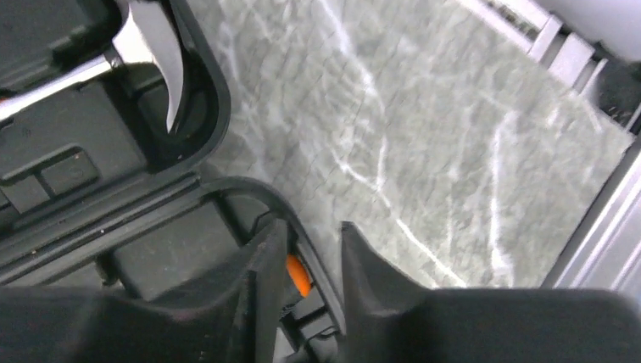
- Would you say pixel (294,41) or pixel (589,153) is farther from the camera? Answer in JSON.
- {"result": "pixel (589,153)"}
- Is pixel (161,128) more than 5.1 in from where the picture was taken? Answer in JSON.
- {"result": true}
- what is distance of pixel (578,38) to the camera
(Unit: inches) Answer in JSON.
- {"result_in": 8.8}
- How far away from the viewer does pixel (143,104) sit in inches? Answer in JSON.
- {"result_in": 6.7}
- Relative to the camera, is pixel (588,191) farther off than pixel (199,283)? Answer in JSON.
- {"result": true}
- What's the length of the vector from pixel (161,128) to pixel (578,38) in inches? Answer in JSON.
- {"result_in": 9.8}
